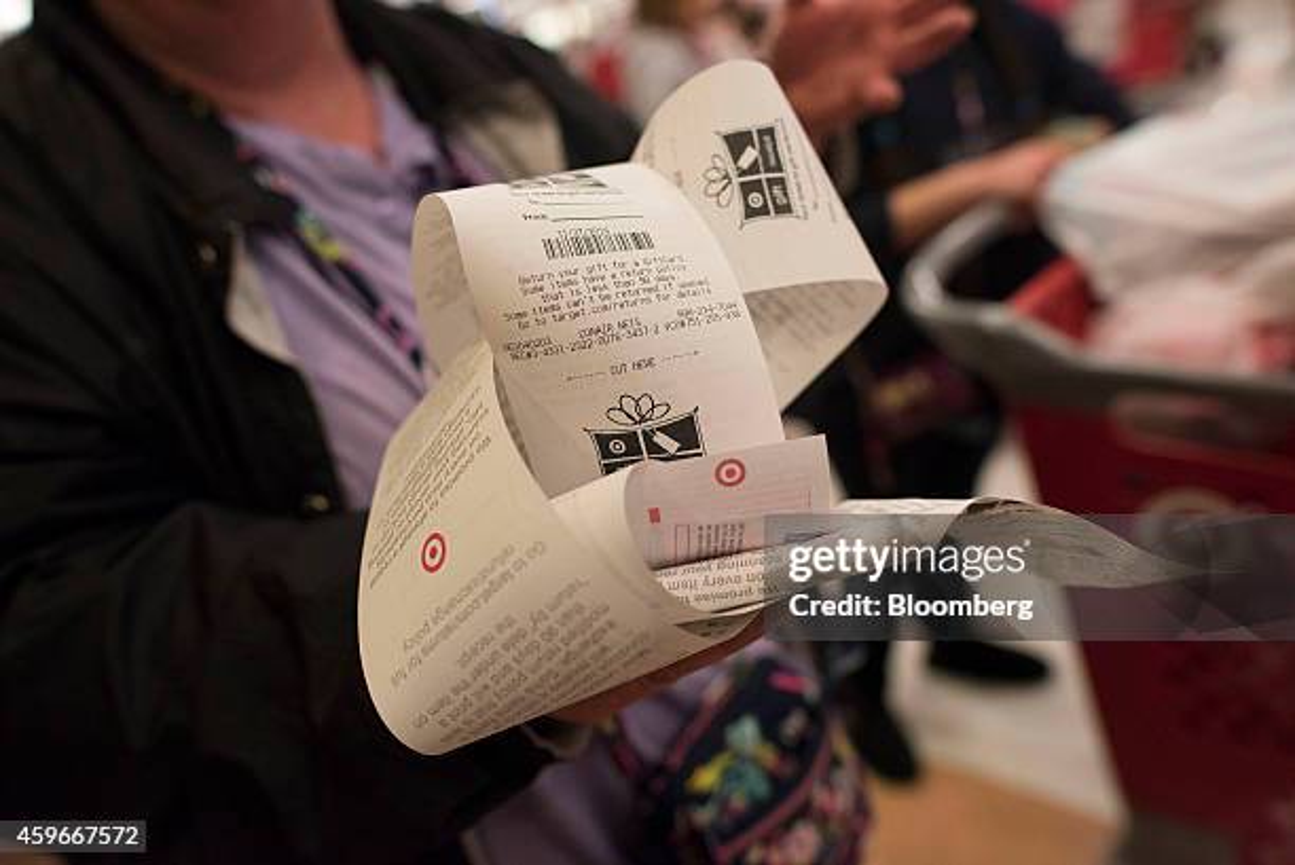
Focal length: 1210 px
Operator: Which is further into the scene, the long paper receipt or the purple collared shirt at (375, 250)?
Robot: the purple collared shirt
